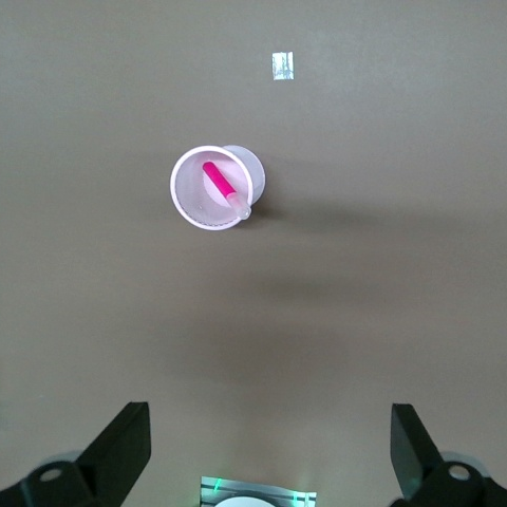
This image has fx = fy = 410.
To be level with the pink marker, the gripper must still advance 0.288 m.
Aiming the tool tip at the pink marker without moving forward requires 0.056 m to the left and 0.096 m up.
